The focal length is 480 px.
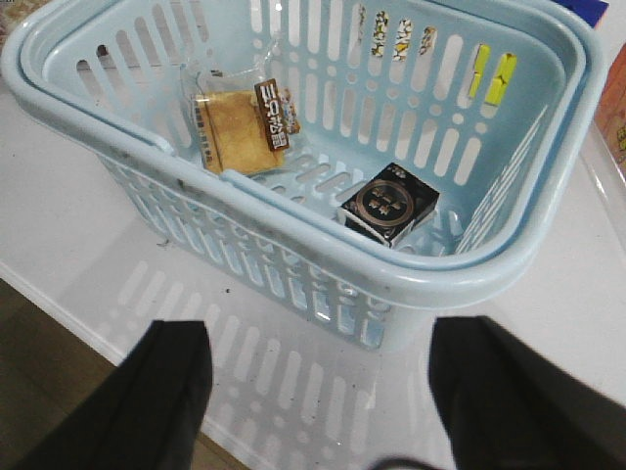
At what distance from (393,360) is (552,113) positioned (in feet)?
0.674

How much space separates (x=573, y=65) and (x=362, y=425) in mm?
267

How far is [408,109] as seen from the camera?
0.396m

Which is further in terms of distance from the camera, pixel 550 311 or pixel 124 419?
pixel 550 311

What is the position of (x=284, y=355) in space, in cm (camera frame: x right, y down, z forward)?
(-2.0, 10.1, 36.9)

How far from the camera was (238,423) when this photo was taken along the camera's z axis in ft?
1.126

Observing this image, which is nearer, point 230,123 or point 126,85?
point 126,85

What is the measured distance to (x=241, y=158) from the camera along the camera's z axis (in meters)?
0.426

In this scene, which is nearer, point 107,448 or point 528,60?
point 107,448

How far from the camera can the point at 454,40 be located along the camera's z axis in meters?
0.347

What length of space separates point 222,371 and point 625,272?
33.9 cm

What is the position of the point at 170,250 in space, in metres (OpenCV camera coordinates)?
(-0.122, 0.023, 0.422)

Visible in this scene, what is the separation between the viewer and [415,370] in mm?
362

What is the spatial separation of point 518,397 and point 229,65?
0.418m

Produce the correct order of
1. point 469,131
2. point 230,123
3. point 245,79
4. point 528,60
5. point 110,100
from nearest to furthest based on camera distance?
1. point 528,60
2. point 110,100
3. point 469,131
4. point 230,123
5. point 245,79

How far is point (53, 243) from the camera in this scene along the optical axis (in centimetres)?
42.7

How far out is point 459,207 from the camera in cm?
42.9

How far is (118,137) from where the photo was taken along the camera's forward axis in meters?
0.243

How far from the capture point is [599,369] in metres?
0.361

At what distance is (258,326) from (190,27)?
248mm

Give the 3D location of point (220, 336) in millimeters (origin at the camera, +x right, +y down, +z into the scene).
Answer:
(-70, 88, 378)

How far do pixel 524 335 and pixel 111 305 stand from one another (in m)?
0.329

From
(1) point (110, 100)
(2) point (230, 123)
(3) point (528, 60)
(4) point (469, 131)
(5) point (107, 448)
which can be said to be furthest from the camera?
(2) point (230, 123)
